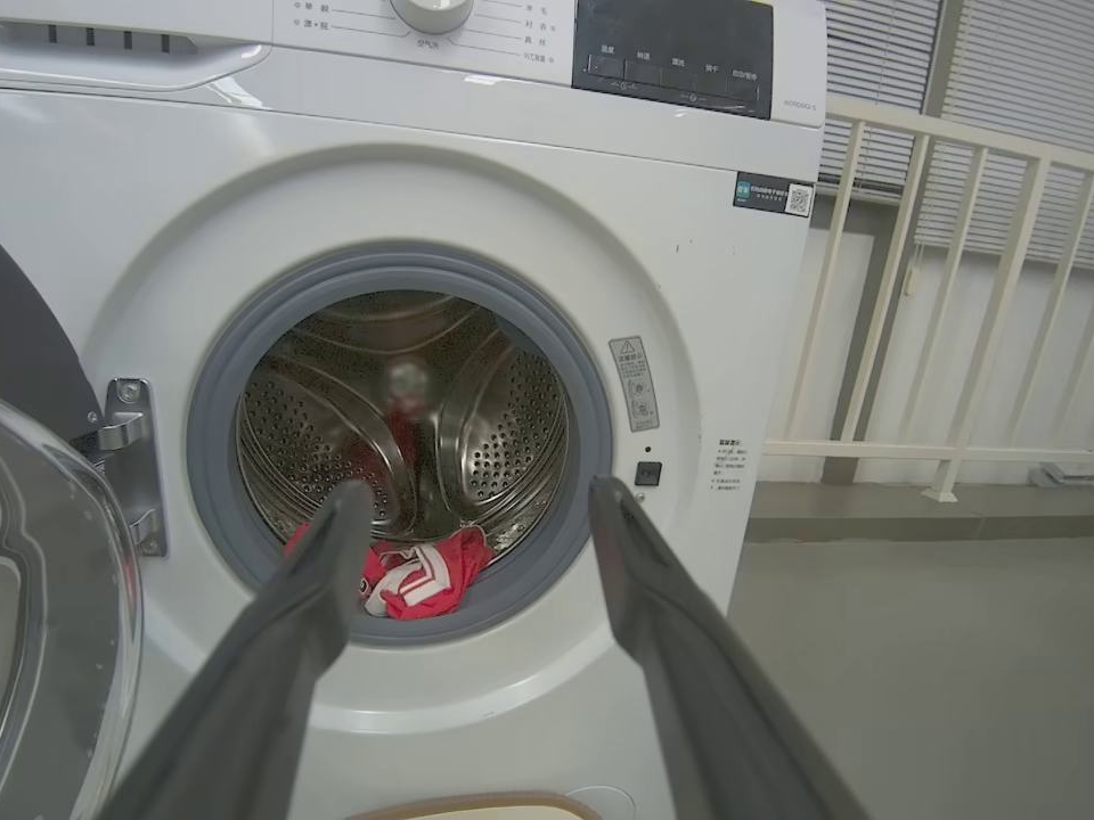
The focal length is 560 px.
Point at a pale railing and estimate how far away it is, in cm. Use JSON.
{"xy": [935, 132], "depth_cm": 126.4}
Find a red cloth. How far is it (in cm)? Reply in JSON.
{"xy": [418, 576], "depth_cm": 52.3}
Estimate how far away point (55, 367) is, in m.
0.308
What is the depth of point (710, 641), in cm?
6.8
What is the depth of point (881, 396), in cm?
160.8
